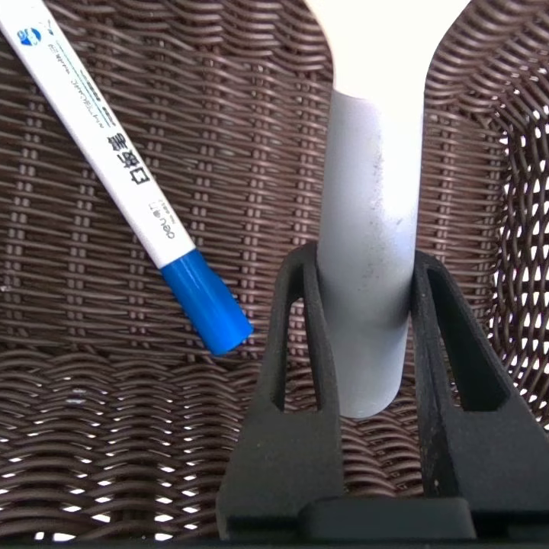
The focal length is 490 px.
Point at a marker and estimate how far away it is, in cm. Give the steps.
Pixel: (162, 229)
Opposite edges: (101, 180), (139, 155)
Apparent size = √((139 − 101)² + (180 − 155)²) = 45 px
Physical size ≈ 1.6 cm
Distance = focal length × physical size ÷ apparent size = 490 × 1.6 ÷ 45 = 17.4 cm
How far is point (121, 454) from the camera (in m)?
0.140
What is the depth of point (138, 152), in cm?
19.0
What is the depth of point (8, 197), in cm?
17.4
